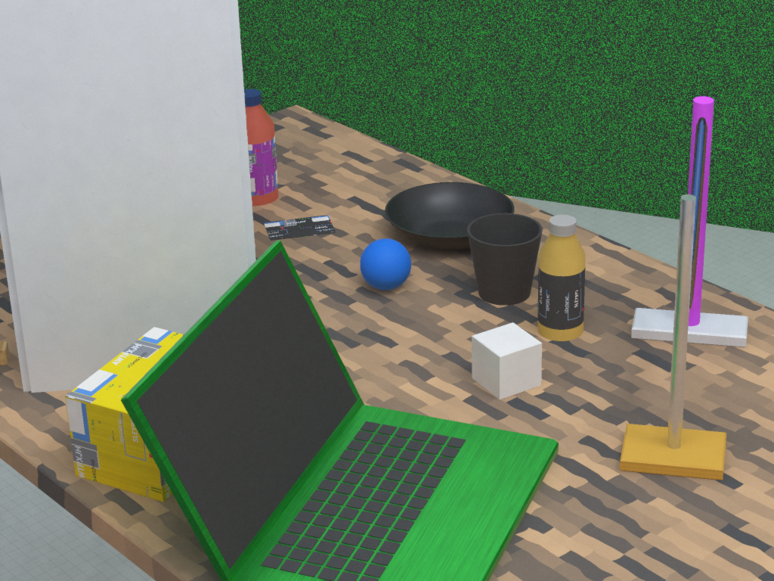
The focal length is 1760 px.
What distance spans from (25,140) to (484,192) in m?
0.699

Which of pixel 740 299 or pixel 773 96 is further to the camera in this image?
pixel 773 96

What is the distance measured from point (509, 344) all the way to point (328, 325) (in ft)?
0.845

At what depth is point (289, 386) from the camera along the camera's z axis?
177.1cm

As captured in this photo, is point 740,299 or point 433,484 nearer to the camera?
point 433,484

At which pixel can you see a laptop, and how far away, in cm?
(320, 453), 178.8 cm

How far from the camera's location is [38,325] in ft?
6.252

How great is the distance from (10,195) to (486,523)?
0.603 metres

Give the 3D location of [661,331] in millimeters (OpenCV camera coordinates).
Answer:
(312, 47, 1998)

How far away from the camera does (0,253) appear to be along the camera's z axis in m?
2.251

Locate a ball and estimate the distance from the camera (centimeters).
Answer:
(385, 264), 209.4 centimeters

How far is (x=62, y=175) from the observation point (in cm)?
182.7

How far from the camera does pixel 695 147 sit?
1892 millimetres

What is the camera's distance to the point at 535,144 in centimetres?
440.8

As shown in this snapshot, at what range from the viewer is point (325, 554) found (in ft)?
5.396

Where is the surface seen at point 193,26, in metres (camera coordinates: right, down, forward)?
(-0.194, -0.264, 1.766)

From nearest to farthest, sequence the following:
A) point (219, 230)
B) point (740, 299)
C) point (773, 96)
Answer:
1. point (219, 230)
2. point (740, 299)
3. point (773, 96)

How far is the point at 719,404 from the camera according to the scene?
6.176 ft

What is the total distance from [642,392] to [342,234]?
1.729ft
